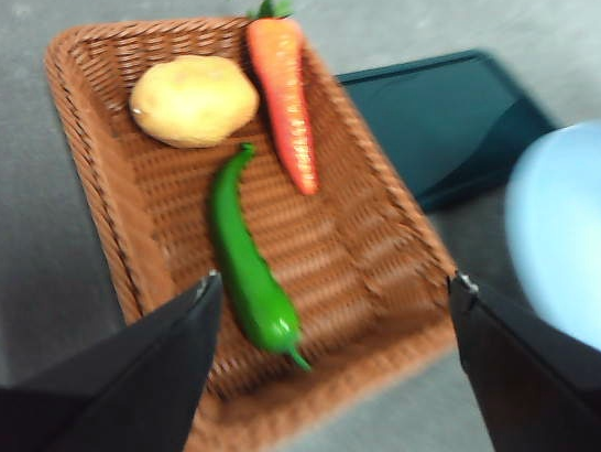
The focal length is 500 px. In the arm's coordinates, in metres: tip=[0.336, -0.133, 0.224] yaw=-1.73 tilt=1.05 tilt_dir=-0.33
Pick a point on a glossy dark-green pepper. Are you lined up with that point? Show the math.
Glossy dark-green pepper: pixel (247, 259)
Going straight down, the gripper lands at: (255, 422)
Offset right in the picture ≈ -0.012 m
Offset up in the picture ≈ 0.098 m
Picture right, in the arm's axes = (cos(yaw), sin(yaw)) = (cos(-1.73), sin(-1.73)) = (-0.159, -0.987)
Picture up, in the arm's axes = (-sin(yaw), cos(yaw)) = (0.987, -0.159)
Move = offset right · picture right + offset up · picture up = -0.012 · (-0.159, -0.987) + 0.098 · (0.987, -0.159) = (0.099, -0.004) m
Goal = tip + move = (0.336, -0.133) + (0.099, -0.004) = (0.435, -0.137) m
Length of the move = √(0.099² + (-0.004)²) = 0.099 m
Lined up (within 0.02 m)? 0.099 ≥ 0.02, so no
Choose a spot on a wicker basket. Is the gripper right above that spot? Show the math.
Wicker basket: pixel (99, 189)
Going straight down, the gripper lands at: (255, 422)
Offset right in the picture ≈ -0.102 m
Offset up in the picture ≈ 0.116 m
Picture right, in the arm's axes = (cos(yaw), sin(yaw)) = (cos(-1.73), sin(-1.73)) = (-0.159, -0.987)
Picture up, in the arm's axes = (-sin(yaw), cos(yaw)) = (0.987, -0.159)
Move = offset right · picture right + offset up · picture up = -0.102 · (-0.159, -0.987) + 0.116 · (0.987, -0.159) = (0.131, 0.082) m
Goal = tip + move = (0.336, -0.133) + (0.131, 0.082) = (0.467, -0.051) m
Length of the move = √(0.131² + 0.082²) = 0.155 m
Lined up (within 0.02 m)? 0.155 ≥ 0.02, so no
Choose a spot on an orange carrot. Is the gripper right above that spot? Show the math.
Orange carrot: pixel (283, 100)
Going straight down, the gripper lands at: (255, 422)
Offset right in the picture ≈ -0.001 m
Offset up in the picture ≈ 0.223 m
Picture right, in the arm's axes = (cos(yaw), sin(yaw)) = (cos(-1.73), sin(-1.73)) = (-0.159, -0.987)
Picture up, in the arm's axes = (-sin(yaw), cos(yaw)) = (0.987, -0.159)
Move = offset right · picture right + offset up · picture up = -0.001 · (-0.159, -0.987) + 0.223 · (0.987, -0.159) = (0.220, -0.034) m
Goal = tip + move = (0.336, -0.133) + (0.220, -0.034) = (0.556, -0.167) m
Length of the move = √(0.220² + (-0.034)²) = 0.223 m
Lined up (within 0.02 m)? 0.223 ≥ 0.02, so no
